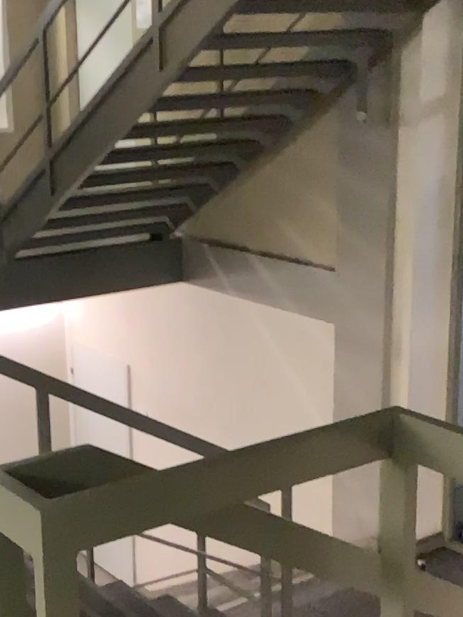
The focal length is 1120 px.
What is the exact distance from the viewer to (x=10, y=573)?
172 cm

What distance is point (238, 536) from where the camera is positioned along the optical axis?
1.79 meters

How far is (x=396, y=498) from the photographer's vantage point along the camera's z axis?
6.47ft

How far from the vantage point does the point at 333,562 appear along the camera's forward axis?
2.08 metres

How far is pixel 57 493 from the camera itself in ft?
5.61

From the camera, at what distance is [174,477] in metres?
1.72
